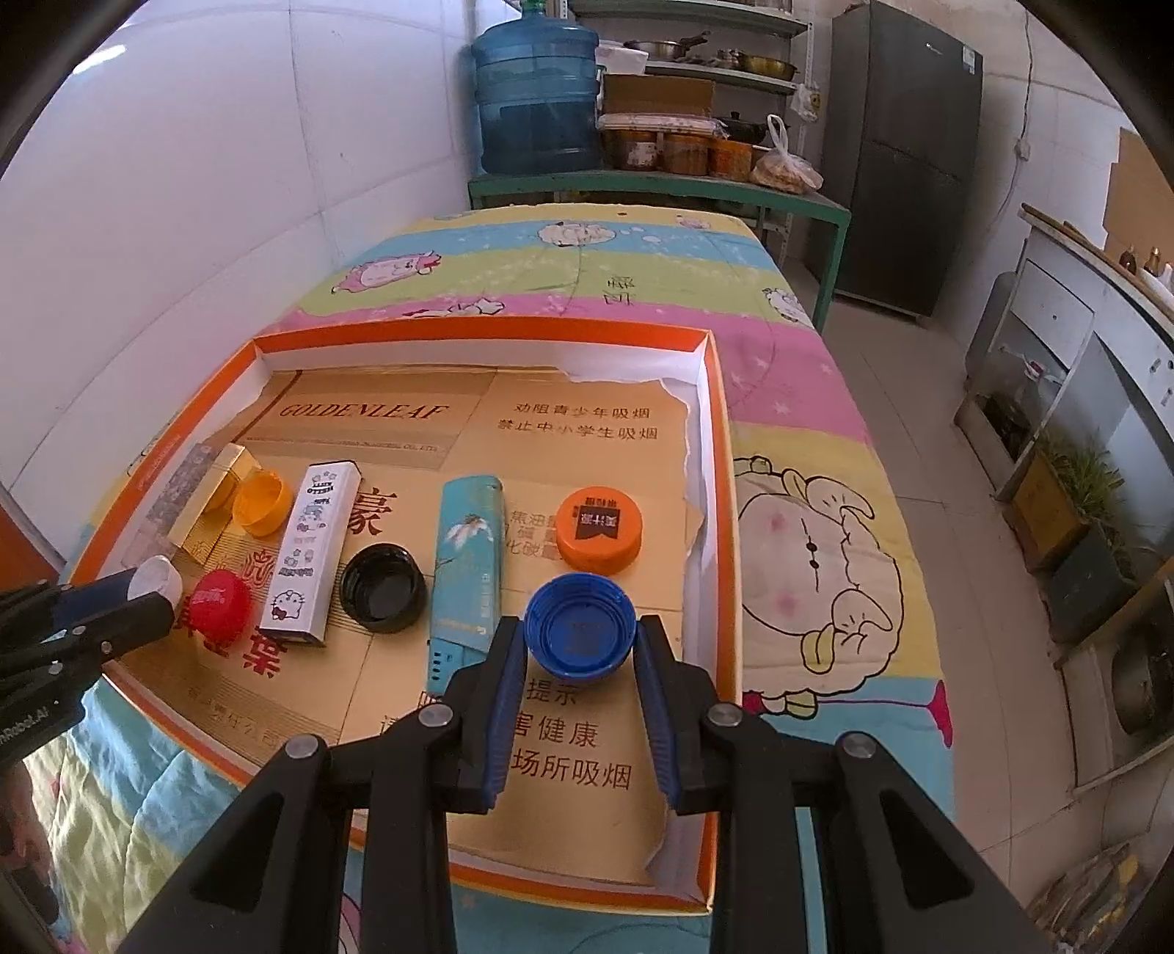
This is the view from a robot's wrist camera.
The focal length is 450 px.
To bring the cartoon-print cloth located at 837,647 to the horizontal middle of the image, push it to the left.
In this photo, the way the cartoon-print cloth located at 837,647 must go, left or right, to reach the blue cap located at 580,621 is left.
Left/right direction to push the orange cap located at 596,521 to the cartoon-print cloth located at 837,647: right.
